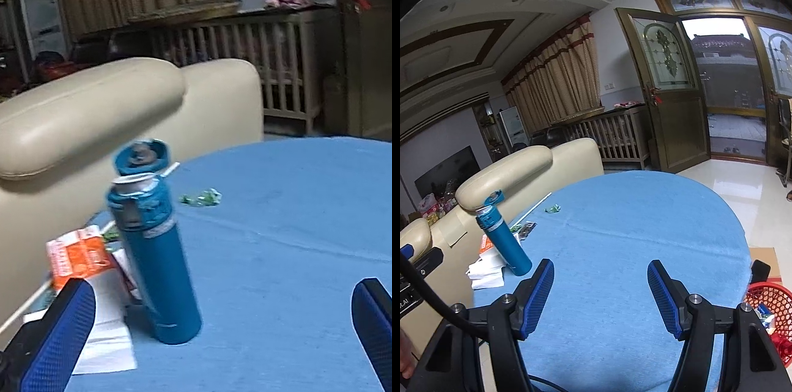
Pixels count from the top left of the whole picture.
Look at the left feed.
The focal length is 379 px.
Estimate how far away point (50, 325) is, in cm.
9.4
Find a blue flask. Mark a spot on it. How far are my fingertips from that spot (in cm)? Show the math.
Where the fingertips would meet: at (219, 281), depth ≈ 13.1 cm
Blue flask: at (154, 252), depth ≈ 36.7 cm
Forward = object depth − fingertip depth = 36.7 − 13.1 = 23.6 cm
Right of the fingertips ≈ -6.4 cm
Down from the fingertips ≈ 3.3 cm
Straight-line distance = √(forward² + right² + down²) = √(23.6² + (-6.4)² + 3.3²) = 24.7 cm
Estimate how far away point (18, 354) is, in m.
0.08
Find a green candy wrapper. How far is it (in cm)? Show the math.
Location: (200, 200)
Edge pixels: (183, 204), (221, 195)
Size in pixels = √((221 − 183)² + (204 − 195)²) = 39 px
Real size ≈ 7.5 cm
Depth = focal length × real size ÷ size in pixels = 379 × 7.5 ÷ 39 = 72.9 cm
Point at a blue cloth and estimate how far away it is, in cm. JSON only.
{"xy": [343, 252], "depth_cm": 54.0}
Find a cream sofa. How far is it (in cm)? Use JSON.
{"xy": [7, 154], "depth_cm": 57.6}
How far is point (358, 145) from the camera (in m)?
0.85
